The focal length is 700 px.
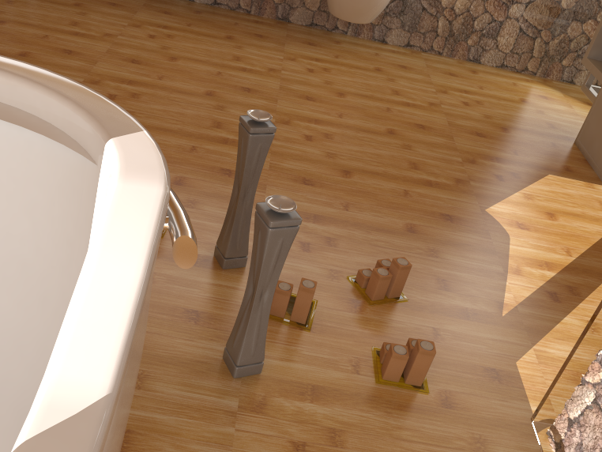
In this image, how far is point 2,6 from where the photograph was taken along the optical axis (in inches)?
138

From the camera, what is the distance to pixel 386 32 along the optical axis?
14.2 ft

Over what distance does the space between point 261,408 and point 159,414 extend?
240mm

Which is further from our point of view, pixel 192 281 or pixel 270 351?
pixel 192 281

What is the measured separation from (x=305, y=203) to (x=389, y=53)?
6.68 feet

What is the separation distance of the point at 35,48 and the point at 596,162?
262cm

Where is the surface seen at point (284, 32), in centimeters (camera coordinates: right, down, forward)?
(-10, -113, 414)

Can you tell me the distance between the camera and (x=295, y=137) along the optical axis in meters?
2.94

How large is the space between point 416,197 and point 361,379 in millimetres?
1102

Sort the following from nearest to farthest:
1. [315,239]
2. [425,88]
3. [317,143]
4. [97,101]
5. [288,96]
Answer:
[97,101] → [315,239] → [317,143] → [288,96] → [425,88]

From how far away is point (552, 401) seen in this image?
5.65 ft

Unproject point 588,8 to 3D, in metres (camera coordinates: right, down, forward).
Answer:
(1.66, -1.26, 4.23)

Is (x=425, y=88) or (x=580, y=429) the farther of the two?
(x=425, y=88)

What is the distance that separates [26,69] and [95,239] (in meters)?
0.49

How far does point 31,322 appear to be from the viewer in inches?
52.3

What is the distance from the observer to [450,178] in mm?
2932

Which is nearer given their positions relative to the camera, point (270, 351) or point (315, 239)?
point (270, 351)

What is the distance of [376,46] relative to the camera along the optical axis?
4289mm

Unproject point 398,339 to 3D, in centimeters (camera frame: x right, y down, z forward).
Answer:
(27, 32, 196)

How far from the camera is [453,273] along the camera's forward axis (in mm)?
2322

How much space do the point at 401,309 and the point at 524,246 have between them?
2.42 feet

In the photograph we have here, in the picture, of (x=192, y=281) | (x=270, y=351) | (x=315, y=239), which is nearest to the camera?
(x=270, y=351)

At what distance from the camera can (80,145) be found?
117cm
